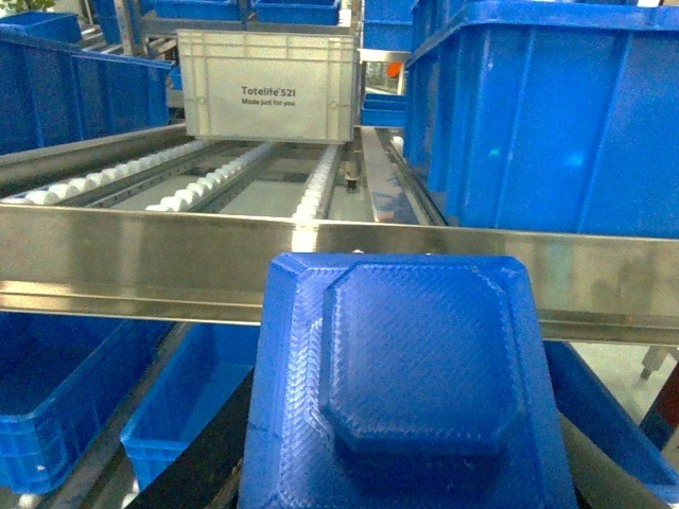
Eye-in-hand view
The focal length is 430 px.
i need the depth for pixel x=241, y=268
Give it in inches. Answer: about 13.8in
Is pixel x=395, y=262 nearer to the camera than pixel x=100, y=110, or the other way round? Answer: pixel x=395, y=262
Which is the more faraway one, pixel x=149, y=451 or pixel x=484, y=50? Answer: pixel x=149, y=451
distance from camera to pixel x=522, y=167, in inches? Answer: about 12.9in
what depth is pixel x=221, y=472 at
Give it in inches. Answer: about 2.3in
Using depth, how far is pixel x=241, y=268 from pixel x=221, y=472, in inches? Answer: about 11.8in
